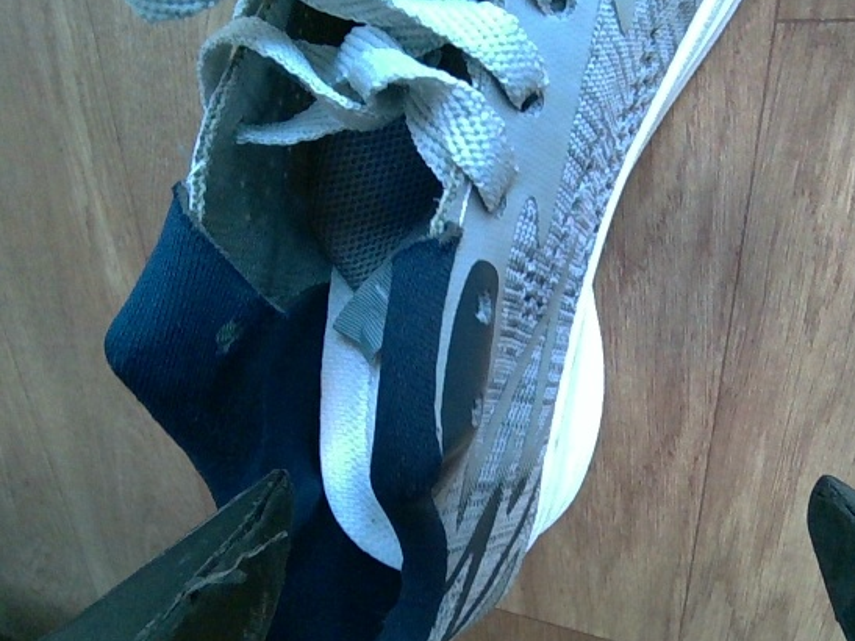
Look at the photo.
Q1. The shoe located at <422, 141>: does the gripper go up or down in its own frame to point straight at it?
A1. Up

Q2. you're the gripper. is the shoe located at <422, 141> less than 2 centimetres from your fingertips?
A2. Nope

